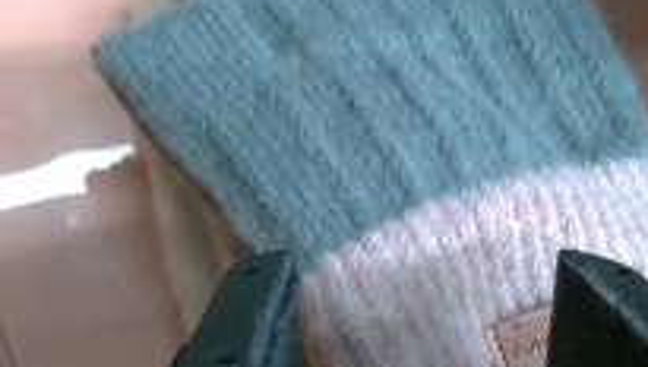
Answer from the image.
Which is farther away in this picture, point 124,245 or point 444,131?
Point 124,245.
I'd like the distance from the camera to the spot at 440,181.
4.9 in.
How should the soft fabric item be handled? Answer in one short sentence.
Pinch a fold of the fabric gently and lift slowly so it doesn't snag or stretch.
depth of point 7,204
6.9 in.
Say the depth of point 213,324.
3.1 in.
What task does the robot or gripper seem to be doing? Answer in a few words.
Picking up a knitted item
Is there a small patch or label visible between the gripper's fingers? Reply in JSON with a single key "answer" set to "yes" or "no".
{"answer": "yes"}
